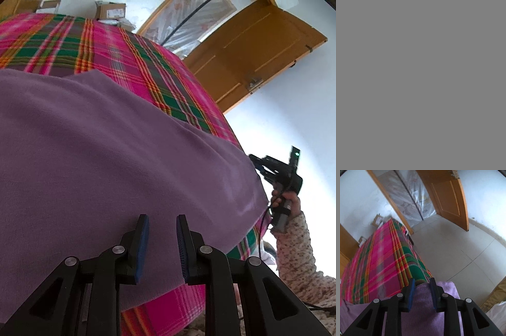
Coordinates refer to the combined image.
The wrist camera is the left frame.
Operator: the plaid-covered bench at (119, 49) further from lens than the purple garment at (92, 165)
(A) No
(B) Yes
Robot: B
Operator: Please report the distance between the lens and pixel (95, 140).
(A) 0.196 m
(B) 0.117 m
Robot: B
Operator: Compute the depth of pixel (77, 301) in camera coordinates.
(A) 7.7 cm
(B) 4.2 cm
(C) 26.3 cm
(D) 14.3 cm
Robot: B
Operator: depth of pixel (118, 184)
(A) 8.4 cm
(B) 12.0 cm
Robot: B
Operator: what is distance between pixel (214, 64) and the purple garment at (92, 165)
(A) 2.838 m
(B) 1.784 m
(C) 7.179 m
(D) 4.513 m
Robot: B
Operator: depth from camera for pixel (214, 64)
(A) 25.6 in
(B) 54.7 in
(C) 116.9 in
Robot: B
